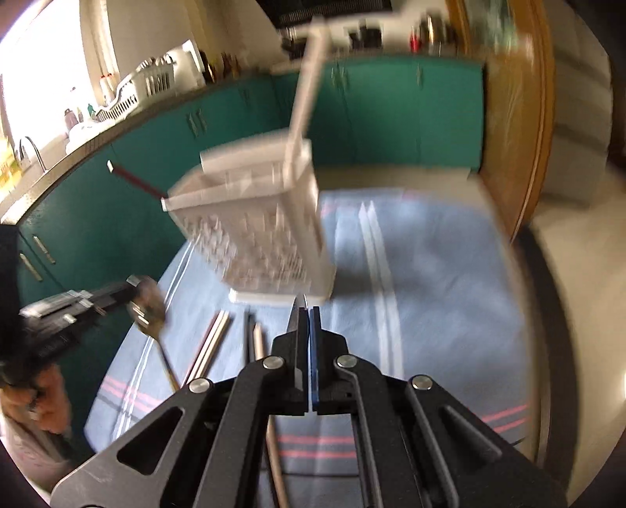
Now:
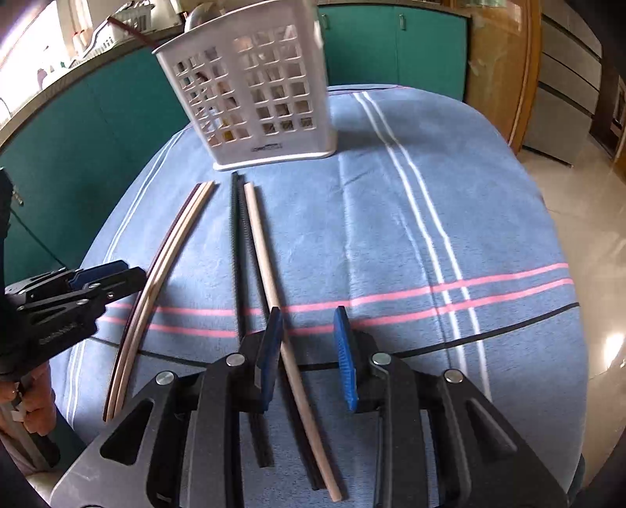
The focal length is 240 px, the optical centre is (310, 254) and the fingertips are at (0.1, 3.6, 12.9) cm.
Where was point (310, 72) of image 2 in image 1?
[300, 242]
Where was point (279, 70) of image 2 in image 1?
[271, 239]
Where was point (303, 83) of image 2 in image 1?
[294, 250]
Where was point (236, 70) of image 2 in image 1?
[236, 235]
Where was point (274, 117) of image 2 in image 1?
[272, 272]
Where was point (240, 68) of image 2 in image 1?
[239, 234]
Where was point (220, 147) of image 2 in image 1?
[231, 285]
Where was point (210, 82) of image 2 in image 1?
[216, 241]
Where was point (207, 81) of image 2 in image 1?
[213, 237]
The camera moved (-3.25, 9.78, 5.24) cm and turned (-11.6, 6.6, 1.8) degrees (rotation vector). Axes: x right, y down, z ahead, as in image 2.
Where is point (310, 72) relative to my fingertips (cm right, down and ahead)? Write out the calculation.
In image 1: (300, 242)
Lens distortion: too large to triangulate
Depth: about 15.1 cm
Right of the camera: about 0.0 cm
Down from the camera: about -14.6 cm
From the fingertips = (right, down, depth) - fingertips = (0.0, -14.6, 15.1) - (0.1, 3.6, 12.9) = (-0.1, -18.2, 2.2) cm
Is that point where the fingertips would close? no
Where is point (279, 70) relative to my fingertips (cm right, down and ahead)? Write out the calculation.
In image 1: (271, 239)
Lens distortion: too large to triangulate
Depth: about 15.0 cm
Right of the camera: about -2.5 cm
Down from the camera: about -14.8 cm
From the fingertips = (right, down, depth) - fingertips = (-2.5, -14.8, 15.0) - (0.1, 3.6, 12.9) = (-2.6, -18.4, 2.1) cm
Is that point where the fingertips would close? no
